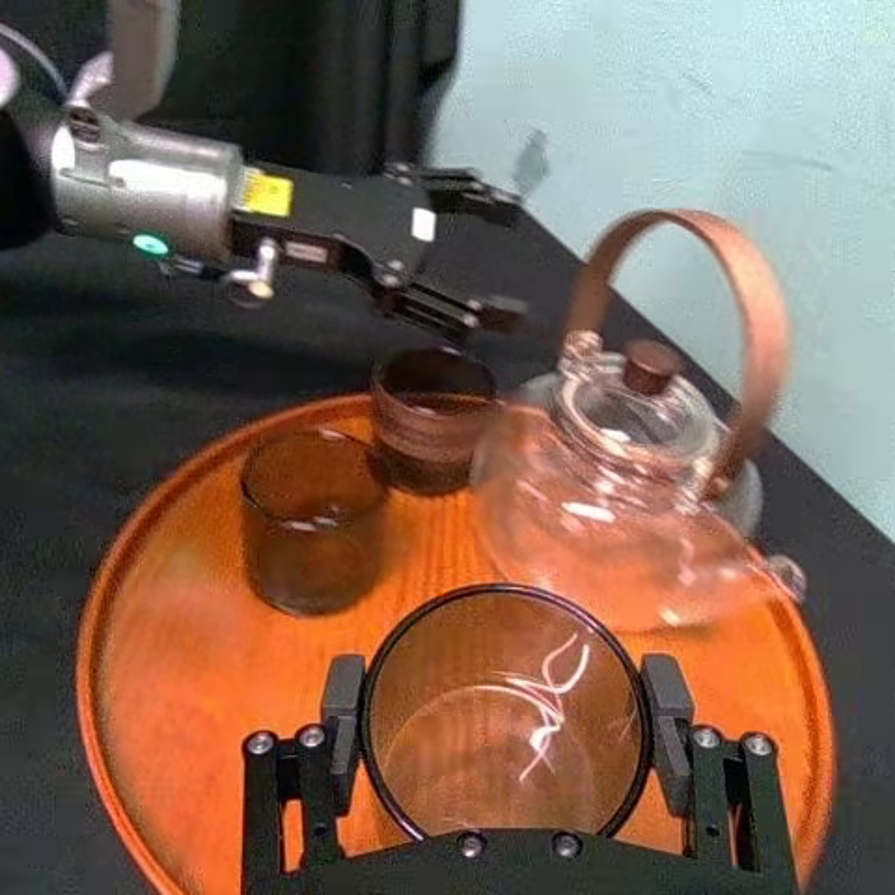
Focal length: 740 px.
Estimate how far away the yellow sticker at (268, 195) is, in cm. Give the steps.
Physical size ≈ 2.3 cm
Edges: (244, 190), (292, 200)
Size in the image = √((292 − 244)² + (200 − 190)²) = 49 px
Depth = focal length × physical size / size in the image = 740 × 2.3 / 49 = 34.7 cm
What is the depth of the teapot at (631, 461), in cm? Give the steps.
Physical size ≈ 18.8 cm
Edges: (617, 222), (642, 630)
Size in the image = √((642 − 617)² + (630 − 222)²) = 409 px
Depth = focal length × physical size / size in the image = 740 × 18.8 / 409 = 34.0 cm
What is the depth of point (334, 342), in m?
0.534
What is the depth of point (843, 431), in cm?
49.1
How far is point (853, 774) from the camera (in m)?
0.321
